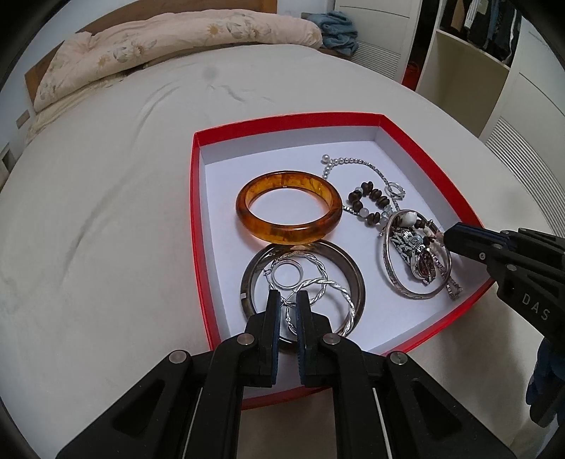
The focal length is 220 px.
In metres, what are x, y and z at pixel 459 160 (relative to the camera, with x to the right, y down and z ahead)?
(0.276, -0.128, 0.250)

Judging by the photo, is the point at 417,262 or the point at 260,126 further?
the point at 260,126

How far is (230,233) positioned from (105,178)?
0.197 metres

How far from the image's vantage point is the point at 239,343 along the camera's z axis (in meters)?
0.069

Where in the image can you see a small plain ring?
[287, 273]

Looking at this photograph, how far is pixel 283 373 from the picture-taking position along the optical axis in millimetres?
106

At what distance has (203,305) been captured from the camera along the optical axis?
3.76 inches

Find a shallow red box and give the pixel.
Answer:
(193, 219)

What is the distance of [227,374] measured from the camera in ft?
0.176

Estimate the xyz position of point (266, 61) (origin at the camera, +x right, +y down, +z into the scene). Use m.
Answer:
(-0.062, -0.519, 0.476)

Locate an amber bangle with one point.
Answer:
(288, 213)

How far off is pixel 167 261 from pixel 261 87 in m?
0.356

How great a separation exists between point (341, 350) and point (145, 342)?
12.2 centimetres

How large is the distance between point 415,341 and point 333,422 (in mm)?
66

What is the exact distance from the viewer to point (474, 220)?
0.130 m

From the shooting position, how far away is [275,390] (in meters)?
0.100

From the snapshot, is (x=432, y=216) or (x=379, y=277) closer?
(x=379, y=277)

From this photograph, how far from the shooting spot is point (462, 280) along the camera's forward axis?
0.448 ft

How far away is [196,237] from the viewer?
11.3 centimetres

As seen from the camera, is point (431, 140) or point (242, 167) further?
point (431, 140)
